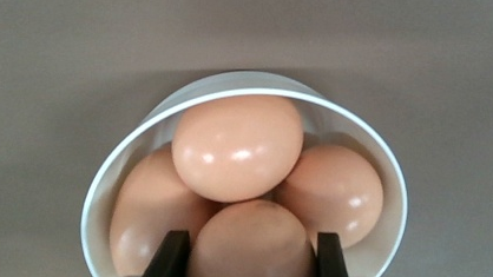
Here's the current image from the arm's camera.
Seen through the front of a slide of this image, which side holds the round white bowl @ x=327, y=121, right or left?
right
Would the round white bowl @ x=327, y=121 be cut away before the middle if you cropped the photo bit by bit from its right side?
yes
